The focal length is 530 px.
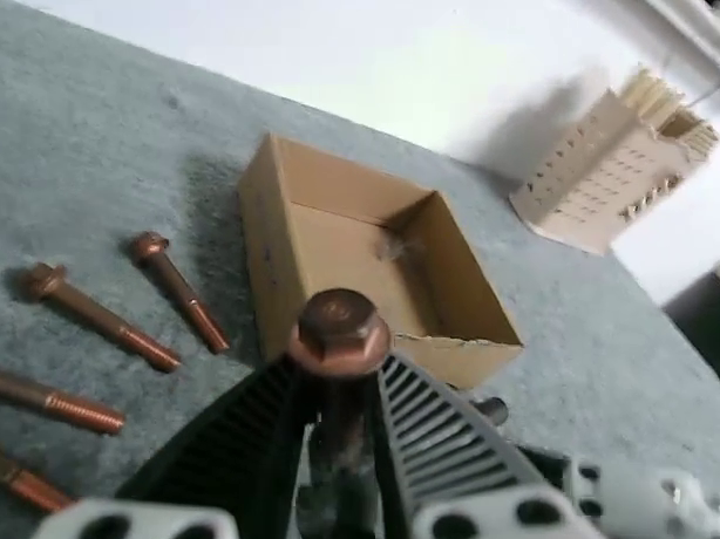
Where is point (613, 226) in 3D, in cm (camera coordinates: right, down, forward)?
(31.8, -5.4, 66.7)

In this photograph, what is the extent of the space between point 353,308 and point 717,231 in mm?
992

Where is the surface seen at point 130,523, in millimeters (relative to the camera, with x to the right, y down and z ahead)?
(-31, 34, 72)

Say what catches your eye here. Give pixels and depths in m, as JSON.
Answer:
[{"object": "bolt", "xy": [339, 331], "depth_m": 0.111}]

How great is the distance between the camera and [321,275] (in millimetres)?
362

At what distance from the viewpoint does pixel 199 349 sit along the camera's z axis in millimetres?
269

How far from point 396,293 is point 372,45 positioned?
0.271m

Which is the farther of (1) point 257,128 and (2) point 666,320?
(2) point 666,320

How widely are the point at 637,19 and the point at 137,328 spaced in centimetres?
61.8

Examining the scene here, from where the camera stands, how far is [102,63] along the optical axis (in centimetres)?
40.4

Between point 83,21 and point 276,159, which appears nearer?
point 276,159

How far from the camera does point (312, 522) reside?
130 millimetres

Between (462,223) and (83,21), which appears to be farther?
(462,223)

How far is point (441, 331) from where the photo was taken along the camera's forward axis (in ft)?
1.285

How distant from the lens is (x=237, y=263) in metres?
0.329

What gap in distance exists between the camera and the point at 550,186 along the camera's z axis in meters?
0.642

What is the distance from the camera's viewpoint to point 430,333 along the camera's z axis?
1.254 ft

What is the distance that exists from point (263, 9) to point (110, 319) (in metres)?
0.335
